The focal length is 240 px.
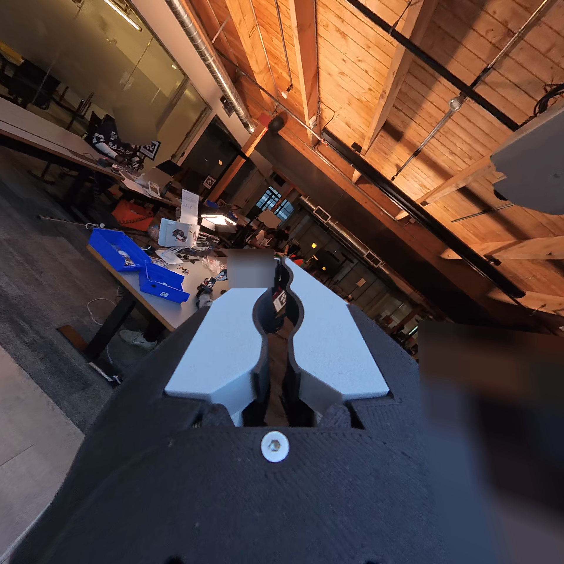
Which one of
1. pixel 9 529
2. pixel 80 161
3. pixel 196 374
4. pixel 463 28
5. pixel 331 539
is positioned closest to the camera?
pixel 331 539

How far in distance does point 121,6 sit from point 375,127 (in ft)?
12.926

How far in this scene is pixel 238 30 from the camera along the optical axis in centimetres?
342.2

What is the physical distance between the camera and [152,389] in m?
0.066

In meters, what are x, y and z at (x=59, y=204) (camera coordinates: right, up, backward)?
(-2.554, 0.885, -2.716)

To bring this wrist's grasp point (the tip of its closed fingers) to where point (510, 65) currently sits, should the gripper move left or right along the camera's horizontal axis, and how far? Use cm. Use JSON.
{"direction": "right", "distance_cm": 167.0}

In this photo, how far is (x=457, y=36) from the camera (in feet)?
5.950

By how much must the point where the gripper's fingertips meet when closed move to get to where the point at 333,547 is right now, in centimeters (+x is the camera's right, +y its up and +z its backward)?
(0.9, -5.7, 11.5)

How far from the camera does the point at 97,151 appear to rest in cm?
297.5

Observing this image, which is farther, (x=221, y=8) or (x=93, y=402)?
(x=221, y=8)

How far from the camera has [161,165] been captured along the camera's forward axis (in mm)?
2994

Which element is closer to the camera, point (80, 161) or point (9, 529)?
point (9, 529)

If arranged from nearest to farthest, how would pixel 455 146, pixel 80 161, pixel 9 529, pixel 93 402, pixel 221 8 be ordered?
1. pixel 9 529
2. pixel 93 402
3. pixel 80 161
4. pixel 455 146
5. pixel 221 8

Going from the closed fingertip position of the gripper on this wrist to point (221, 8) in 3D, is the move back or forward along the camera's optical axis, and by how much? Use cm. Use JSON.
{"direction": "forward", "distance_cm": 374.3}

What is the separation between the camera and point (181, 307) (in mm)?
1557

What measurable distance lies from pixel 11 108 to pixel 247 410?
10.735ft

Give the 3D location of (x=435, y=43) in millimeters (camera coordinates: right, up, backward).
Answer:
(1270, 1982, -1962)

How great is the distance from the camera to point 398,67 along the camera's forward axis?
2.047m

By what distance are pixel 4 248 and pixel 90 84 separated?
3.438m

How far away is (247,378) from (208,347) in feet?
0.058

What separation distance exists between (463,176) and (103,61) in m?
5.277

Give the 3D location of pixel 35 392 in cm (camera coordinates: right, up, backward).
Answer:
(-131.3, -58.9, -126.3)

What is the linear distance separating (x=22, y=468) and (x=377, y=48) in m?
4.058

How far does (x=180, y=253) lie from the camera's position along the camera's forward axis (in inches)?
87.27

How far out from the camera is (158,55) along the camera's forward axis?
4091 millimetres

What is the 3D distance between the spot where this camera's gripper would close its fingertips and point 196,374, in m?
0.096

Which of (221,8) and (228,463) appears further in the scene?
(221,8)
